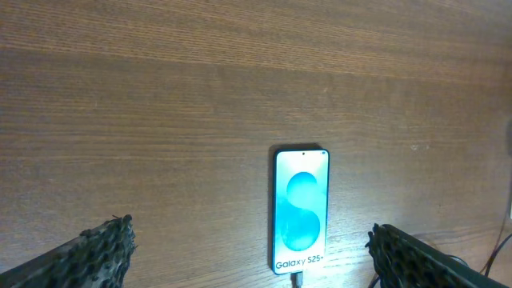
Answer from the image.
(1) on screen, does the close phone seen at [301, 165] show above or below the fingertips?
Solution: above
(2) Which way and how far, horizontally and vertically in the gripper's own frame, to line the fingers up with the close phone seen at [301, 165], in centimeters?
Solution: right 5.5 cm, down 9.1 cm
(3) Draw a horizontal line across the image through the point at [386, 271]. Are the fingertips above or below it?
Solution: above
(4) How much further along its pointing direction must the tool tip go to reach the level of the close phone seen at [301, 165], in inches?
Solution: 8.1 in
